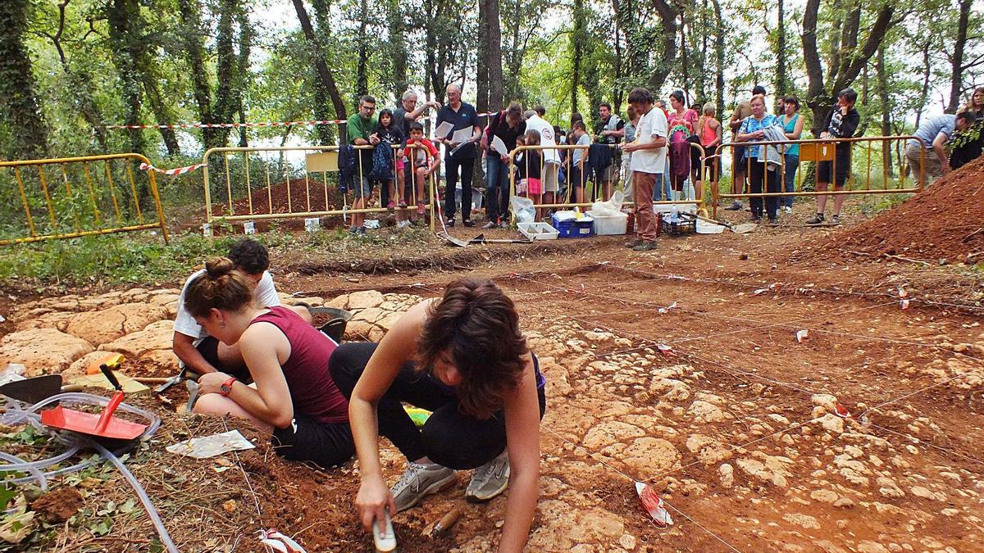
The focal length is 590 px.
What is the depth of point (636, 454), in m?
2.326
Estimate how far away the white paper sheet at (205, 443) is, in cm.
206.6
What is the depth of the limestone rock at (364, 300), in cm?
461.7
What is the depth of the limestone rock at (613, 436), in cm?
250.6
